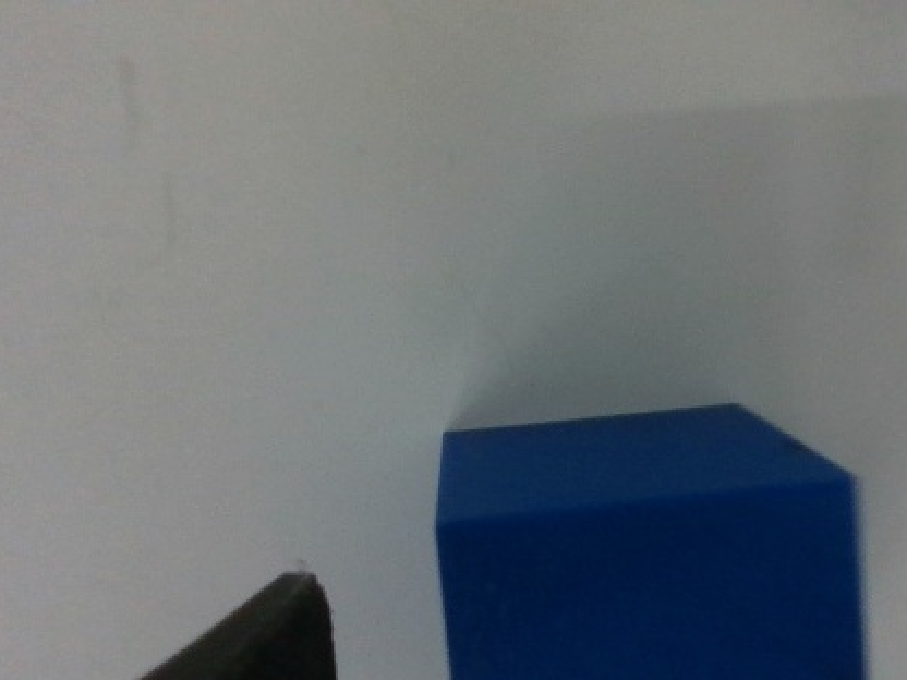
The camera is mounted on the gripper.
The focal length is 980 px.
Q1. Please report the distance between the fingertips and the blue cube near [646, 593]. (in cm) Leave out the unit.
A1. 0.9

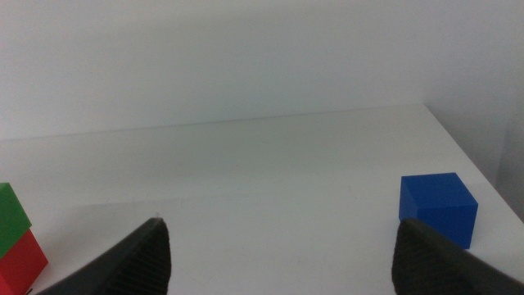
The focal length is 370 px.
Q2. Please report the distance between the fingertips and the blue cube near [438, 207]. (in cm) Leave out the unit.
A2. 23.4

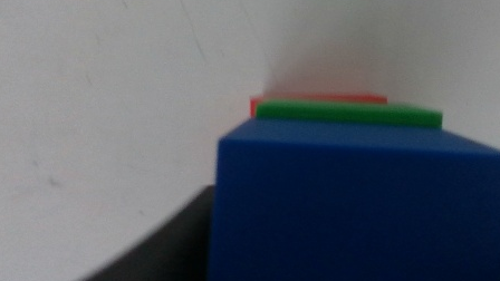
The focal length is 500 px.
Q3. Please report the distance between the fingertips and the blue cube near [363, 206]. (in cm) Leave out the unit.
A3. 2.2

